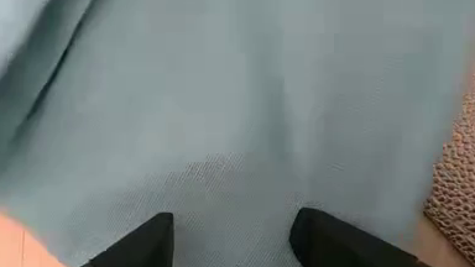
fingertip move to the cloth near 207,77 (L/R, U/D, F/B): left by 0.4 inches, up by 1.5 inches, forward by 0.9 inches
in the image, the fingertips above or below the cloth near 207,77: below
